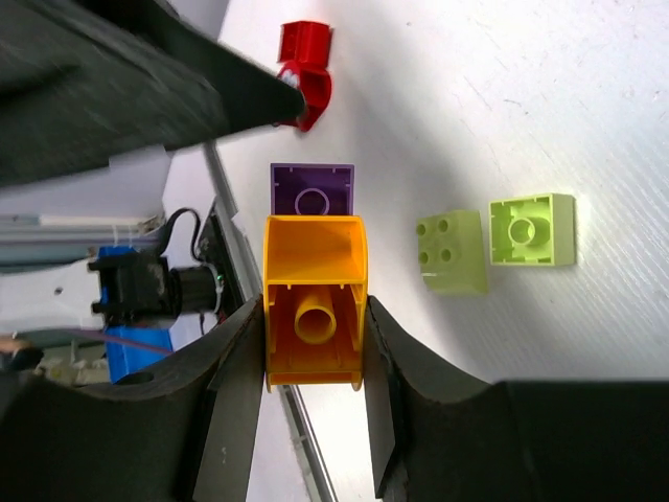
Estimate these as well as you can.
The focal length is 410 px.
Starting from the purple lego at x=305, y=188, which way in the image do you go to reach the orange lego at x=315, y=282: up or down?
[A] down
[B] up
[A] down
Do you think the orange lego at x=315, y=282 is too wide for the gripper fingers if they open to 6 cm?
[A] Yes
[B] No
[B] No
